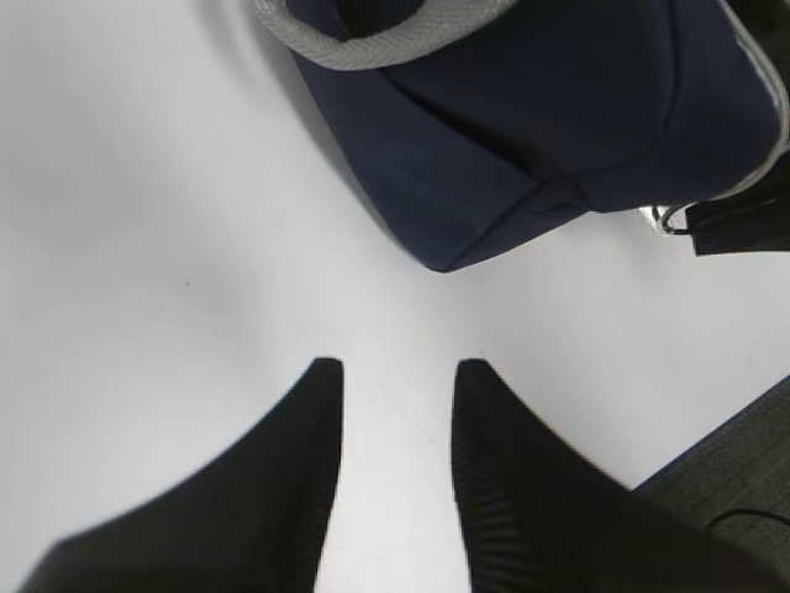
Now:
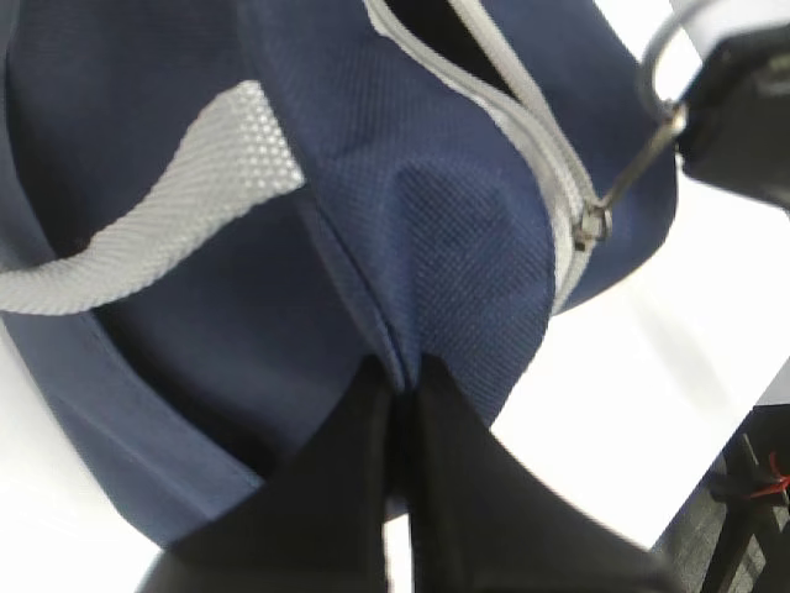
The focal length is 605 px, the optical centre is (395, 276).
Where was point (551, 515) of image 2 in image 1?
on the gripper
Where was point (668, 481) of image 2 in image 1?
out of view
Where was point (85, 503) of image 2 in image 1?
[358, 242]
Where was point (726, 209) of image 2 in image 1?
out of view
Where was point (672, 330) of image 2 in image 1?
out of view
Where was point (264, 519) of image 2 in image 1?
on the gripper
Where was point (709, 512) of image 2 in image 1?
out of view
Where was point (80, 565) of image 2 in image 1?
[356, 285]
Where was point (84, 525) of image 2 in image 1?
[358, 258]
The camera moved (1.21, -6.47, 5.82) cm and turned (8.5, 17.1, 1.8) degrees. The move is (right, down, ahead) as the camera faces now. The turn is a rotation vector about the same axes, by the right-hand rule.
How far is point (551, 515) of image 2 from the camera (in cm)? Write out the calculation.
Match in image 1: it moves with the camera, so can't triangulate
Depth by eye: about 6.7 cm
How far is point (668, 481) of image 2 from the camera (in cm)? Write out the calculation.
Match in image 1: out of view, so can't triangulate
Depth by eye: about 43.9 cm
